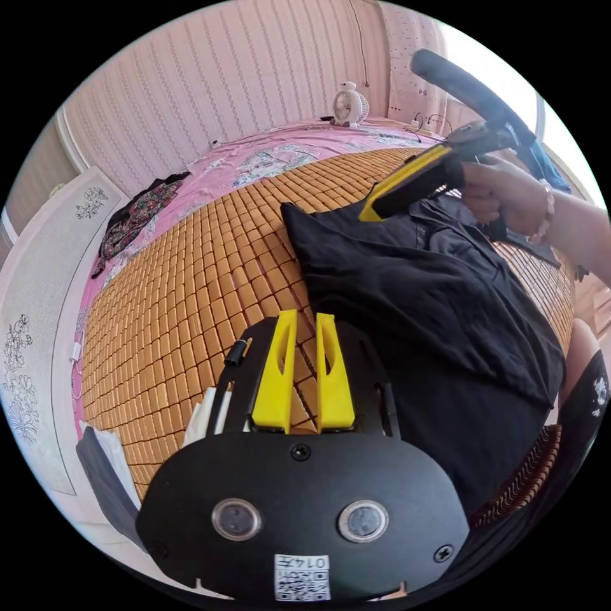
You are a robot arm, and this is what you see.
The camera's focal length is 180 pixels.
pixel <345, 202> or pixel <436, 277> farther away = Pixel <345, 202>.
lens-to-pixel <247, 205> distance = 14.8 inches.
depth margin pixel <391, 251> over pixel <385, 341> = 2.2 inches.
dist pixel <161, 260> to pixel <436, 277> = 22.0 inches.
